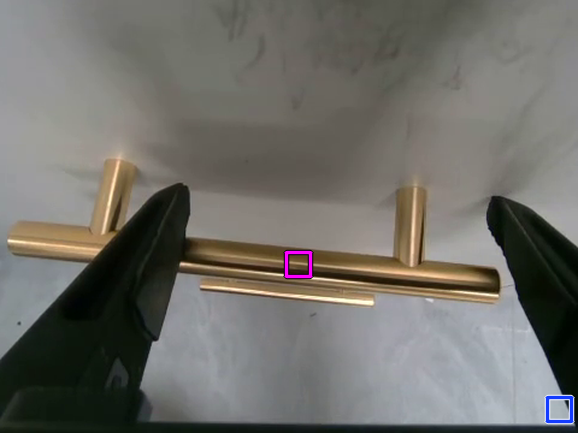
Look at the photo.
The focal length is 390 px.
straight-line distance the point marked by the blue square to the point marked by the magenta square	0.514 m
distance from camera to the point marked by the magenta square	0.126 m
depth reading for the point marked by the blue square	0.458 m
